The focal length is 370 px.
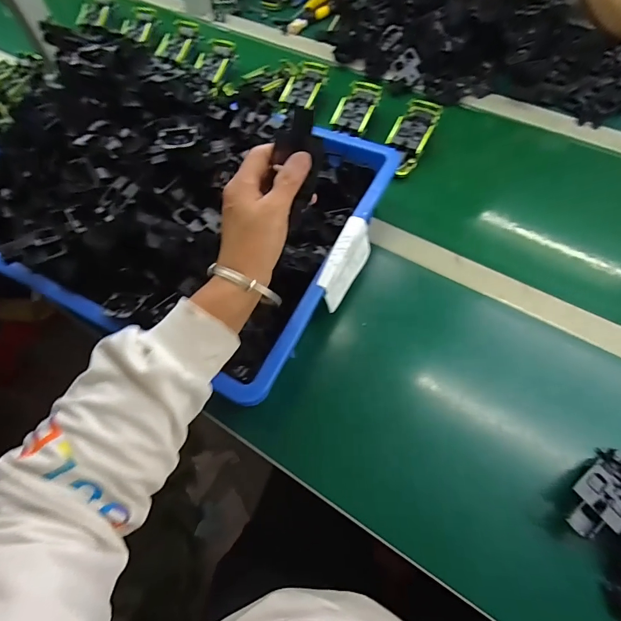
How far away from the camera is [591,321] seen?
438 millimetres

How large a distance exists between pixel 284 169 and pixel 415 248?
254 mm

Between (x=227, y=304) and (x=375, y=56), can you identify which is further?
(x=375, y=56)

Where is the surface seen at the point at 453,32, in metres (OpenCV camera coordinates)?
(0.243, -0.473, 0.634)

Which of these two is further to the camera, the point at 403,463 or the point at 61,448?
the point at 403,463

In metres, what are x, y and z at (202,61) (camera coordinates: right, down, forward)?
(-0.201, -0.464, 0.694)

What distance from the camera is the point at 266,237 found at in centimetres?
30.3

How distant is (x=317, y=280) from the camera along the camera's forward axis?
0.391 metres

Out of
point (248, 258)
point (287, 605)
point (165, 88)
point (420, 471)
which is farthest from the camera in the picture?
point (420, 471)

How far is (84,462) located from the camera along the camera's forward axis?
0.793 feet

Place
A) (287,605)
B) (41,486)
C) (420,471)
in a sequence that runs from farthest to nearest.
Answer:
(420,471)
(287,605)
(41,486)

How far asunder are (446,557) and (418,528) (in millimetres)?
47

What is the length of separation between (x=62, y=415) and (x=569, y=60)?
0.896 meters

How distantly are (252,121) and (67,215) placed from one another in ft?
0.771

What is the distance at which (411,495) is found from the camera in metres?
0.557

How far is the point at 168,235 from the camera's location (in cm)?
38.4

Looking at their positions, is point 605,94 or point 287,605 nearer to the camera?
point 287,605

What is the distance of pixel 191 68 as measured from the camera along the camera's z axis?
18.64 inches

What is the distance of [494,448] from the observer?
0.530 meters

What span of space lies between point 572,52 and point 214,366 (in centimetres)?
81.8

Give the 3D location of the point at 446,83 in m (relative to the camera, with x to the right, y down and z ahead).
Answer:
(0.240, -0.399, 0.655)

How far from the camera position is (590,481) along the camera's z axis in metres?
0.337

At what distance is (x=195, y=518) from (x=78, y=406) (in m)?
0.866
